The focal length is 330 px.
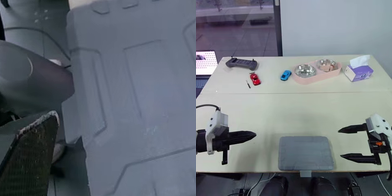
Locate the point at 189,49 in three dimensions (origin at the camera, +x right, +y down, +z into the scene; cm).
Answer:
(6.7, -3.6, 23.0)

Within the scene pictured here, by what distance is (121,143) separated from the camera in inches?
8.08

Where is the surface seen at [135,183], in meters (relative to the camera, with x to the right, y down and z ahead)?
(0.022, 0.050, 0.190)

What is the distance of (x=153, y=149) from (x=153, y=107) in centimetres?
2.9

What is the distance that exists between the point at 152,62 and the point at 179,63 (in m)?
0.019

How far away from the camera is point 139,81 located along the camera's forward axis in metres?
0.226

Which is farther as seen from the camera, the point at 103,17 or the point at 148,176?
the point at 103,17

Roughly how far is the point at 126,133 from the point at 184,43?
82 millimetres

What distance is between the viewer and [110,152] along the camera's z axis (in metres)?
0.204

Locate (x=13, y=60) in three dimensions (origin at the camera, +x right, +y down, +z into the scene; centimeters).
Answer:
(-10.7, -4.8, 43.6)

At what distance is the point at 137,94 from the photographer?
22.0 cm

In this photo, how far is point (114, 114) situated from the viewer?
218 mm

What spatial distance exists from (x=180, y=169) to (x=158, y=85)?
6.1 centimetres

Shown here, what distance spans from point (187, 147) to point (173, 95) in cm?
3.8

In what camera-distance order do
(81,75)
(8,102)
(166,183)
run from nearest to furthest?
(166,183), (81,75), (8,102)

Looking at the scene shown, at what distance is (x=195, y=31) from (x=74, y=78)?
9.8cm

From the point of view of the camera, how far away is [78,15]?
0.279 metres

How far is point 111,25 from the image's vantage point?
263mm

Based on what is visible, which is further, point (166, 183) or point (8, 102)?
point (8, 102)

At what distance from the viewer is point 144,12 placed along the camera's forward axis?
10.30 inches

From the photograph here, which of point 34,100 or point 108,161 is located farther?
point 34,100

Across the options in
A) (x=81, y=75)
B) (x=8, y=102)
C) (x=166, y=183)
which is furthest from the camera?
(x=8, y=102)

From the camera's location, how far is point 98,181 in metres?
0.198
